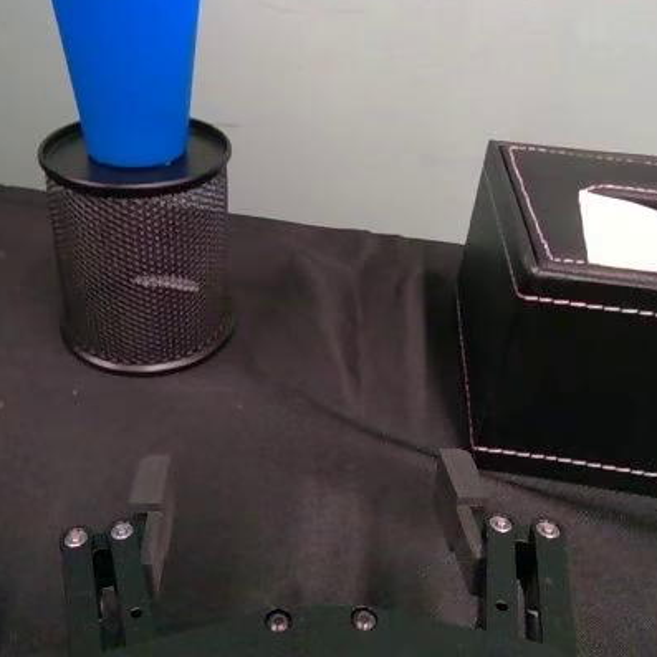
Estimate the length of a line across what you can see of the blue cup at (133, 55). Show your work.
True span ≈ 5.0 cm
Edge pixels: (65, 55), (194, 55)
Span in pixels = 194 − 65 = 129 px
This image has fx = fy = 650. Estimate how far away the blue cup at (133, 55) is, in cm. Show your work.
Depth = focal length × true span ÷ span in pixels = 650 × 5.0 ÷ 129 = 25.2 cm
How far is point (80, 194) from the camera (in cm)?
26.0
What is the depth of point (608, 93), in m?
0.647
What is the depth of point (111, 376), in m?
0.303
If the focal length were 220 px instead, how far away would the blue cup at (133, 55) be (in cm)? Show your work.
Depth = focal length × true span ÷ span in pixels = 220 × 5.0 ÷ 129 = 8.5 cm
